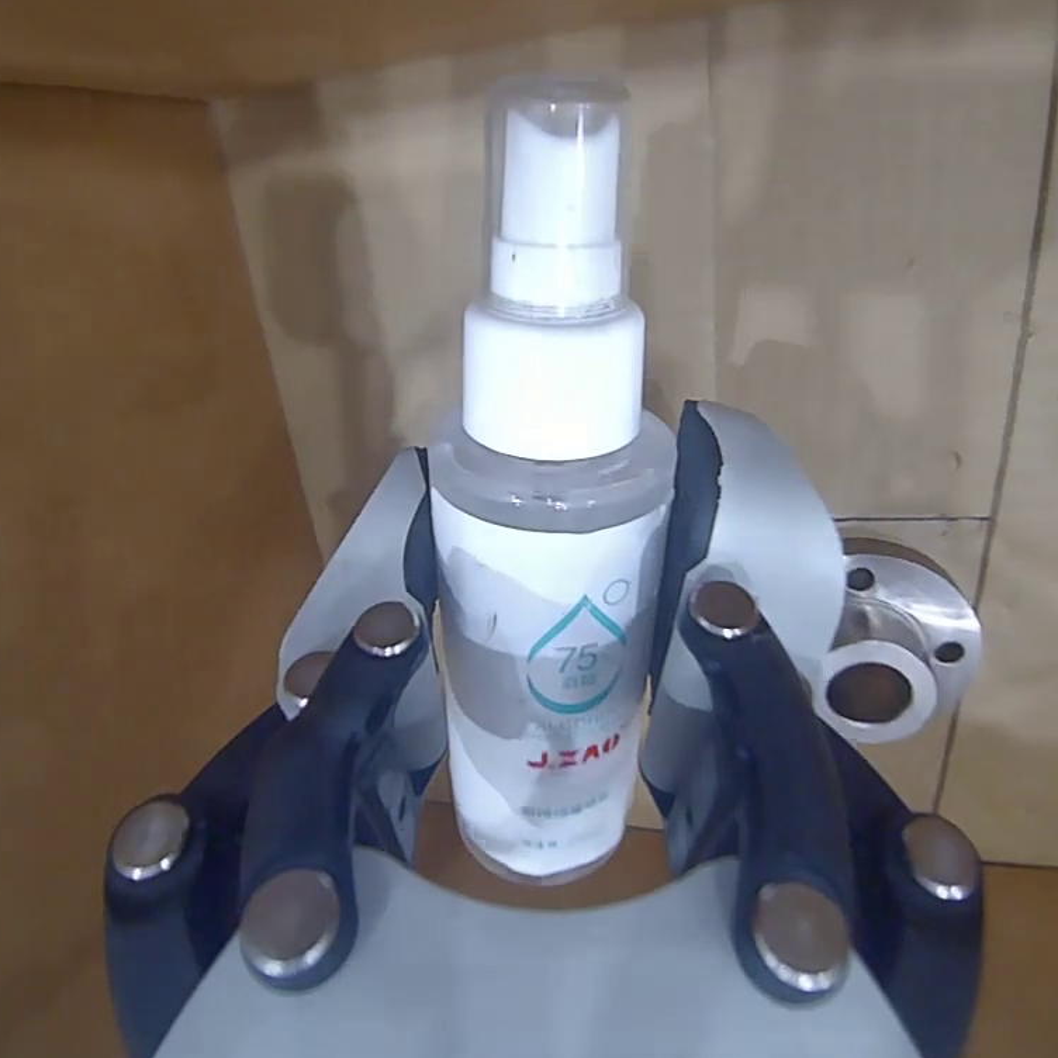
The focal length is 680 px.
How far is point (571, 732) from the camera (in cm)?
11.7
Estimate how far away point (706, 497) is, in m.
0.10
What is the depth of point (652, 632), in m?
0.12
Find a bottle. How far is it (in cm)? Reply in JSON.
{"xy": [552, 473], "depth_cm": 10.4}
